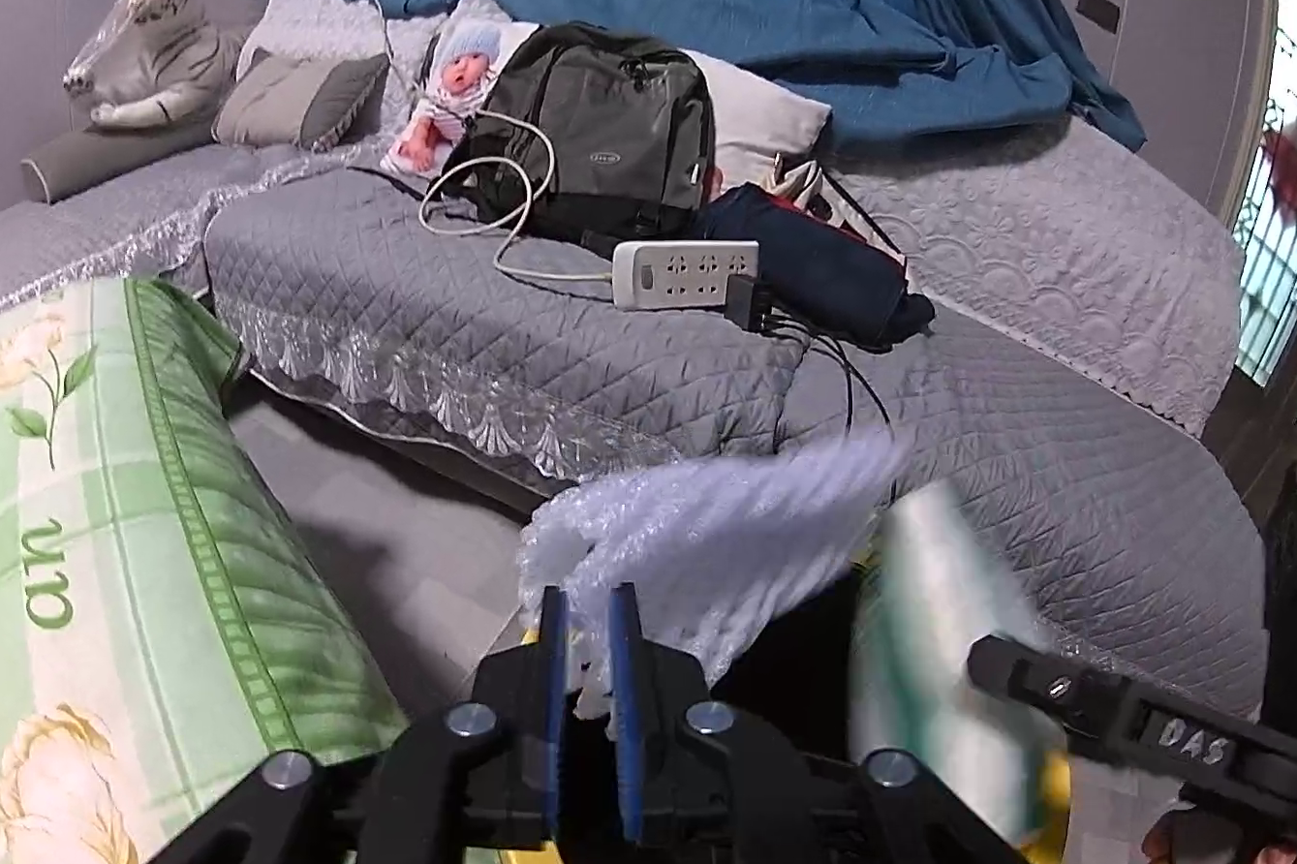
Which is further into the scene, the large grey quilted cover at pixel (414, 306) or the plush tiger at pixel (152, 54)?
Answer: The plush tiger
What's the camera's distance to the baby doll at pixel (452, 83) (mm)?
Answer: Approximately 1000 millimeters
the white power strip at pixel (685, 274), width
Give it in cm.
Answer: Approximately 8.2 centimeters
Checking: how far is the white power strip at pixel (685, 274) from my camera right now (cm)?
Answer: Approximately 66.9 centimeters
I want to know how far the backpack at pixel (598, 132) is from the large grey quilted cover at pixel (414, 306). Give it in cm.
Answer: Approximately 41.2 centimeters
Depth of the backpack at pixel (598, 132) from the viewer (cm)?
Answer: Approximately 83.4 centimeters
